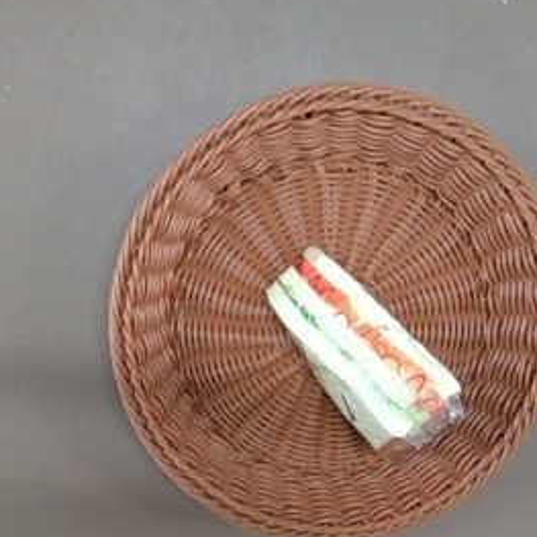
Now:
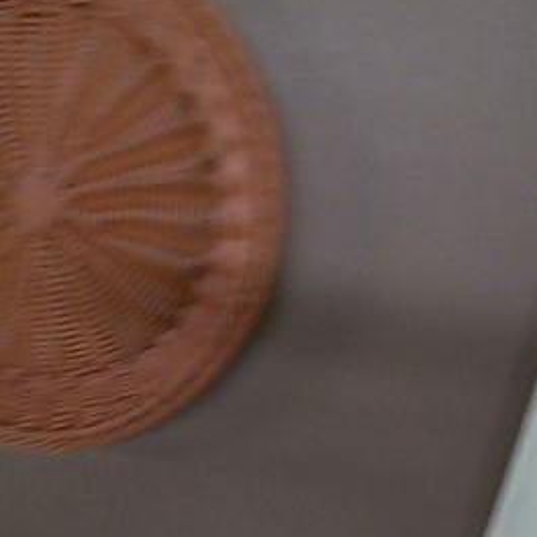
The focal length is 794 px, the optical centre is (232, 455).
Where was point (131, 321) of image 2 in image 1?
hidden
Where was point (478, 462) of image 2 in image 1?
out of view
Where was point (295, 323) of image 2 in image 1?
out of view
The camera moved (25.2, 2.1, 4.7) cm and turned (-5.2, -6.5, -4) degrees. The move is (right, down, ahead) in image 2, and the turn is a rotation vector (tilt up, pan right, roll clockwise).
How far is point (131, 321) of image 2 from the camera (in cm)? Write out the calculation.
In image 1: hidden, so can't triangulate
Depth by eye ≈ 49.2 cm
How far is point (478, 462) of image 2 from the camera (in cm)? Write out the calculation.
In image 1: out of view, so can't triangulate
Depth by eye ≈ 51.1 cm
